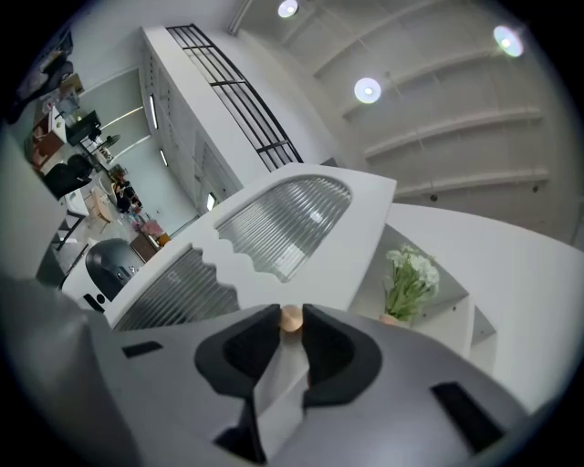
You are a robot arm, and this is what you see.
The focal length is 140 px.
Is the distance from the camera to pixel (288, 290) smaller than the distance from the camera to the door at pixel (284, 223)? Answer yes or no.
yes

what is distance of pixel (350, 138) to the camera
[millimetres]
around 3362 mm

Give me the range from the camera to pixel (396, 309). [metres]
around 0.246 m

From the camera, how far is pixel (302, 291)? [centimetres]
around 13.6 cm

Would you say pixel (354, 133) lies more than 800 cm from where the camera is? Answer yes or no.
no

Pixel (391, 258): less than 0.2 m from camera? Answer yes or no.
no

